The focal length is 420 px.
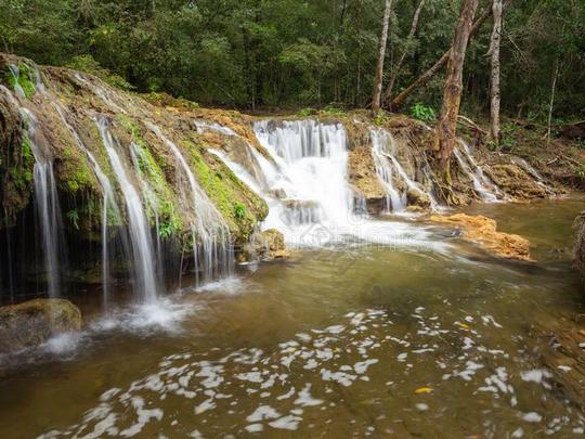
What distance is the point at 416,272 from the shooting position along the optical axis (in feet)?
21.2

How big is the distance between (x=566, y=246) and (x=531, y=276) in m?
2.51

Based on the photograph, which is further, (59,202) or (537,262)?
(537,262)

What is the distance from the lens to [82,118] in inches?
227

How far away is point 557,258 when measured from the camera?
728 cm

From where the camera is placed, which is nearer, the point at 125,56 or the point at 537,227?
the point at 537,227

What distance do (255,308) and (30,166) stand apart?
291 centimetres

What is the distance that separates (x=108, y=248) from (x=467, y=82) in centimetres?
2488

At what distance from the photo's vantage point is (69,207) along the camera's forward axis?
504 cm

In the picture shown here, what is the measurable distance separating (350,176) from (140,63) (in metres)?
9.79

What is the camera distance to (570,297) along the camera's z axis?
5449mm

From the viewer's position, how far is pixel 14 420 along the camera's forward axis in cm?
315

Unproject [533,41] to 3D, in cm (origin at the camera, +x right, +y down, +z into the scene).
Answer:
(1148, -846, 1982)

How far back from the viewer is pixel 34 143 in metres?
4.70

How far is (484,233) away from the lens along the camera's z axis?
8470 millimetres

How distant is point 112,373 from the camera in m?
3.78

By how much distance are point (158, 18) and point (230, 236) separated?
12357mm

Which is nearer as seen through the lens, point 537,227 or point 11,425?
point 11,425

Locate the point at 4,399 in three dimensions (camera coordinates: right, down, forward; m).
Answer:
(-2.26, 1.42, 3.40)

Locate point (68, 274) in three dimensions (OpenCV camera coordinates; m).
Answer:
(-2.80, 0.69, 5.38)

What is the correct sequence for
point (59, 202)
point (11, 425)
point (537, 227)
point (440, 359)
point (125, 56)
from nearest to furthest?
point (11, 425), point (440, 359), point (59, 202), point (537, 227), point (125, 56)

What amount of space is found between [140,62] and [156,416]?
1590cm

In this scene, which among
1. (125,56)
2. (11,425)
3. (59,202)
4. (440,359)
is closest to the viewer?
(11,425)
